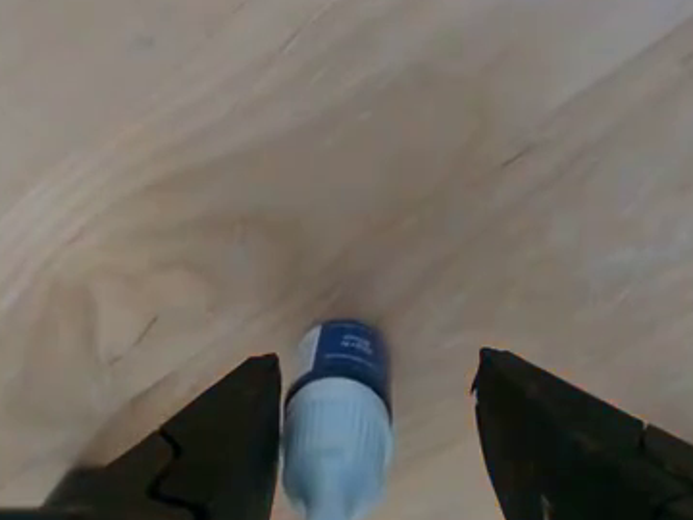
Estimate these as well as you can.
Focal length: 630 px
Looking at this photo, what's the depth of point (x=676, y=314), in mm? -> 119mm
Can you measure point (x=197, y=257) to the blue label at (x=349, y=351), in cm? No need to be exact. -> 3cm
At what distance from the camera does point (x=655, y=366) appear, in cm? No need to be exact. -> 12cm
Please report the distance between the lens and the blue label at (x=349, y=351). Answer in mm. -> 107mm
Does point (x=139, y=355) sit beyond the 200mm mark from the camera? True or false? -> False
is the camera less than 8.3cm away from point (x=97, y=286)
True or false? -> False
